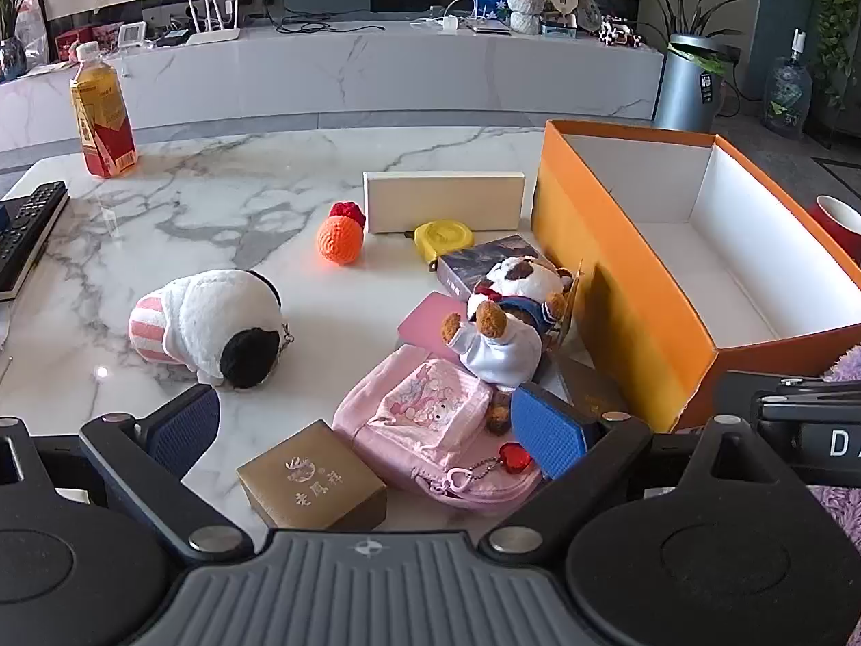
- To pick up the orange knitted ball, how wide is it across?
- 39 millimeters
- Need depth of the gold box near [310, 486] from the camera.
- 238 millimeters
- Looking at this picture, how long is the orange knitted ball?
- 58 millimeters
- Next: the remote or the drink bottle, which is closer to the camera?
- the remote
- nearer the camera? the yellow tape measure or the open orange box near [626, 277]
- the open orange box
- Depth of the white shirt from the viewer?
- 270 millimeters
